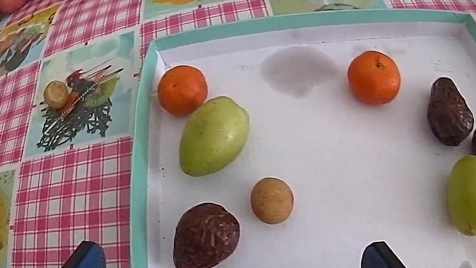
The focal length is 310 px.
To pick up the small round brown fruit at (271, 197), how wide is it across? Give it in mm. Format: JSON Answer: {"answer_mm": 24}
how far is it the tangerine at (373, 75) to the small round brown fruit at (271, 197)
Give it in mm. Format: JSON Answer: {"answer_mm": 107}
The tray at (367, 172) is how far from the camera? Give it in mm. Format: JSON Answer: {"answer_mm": 191}
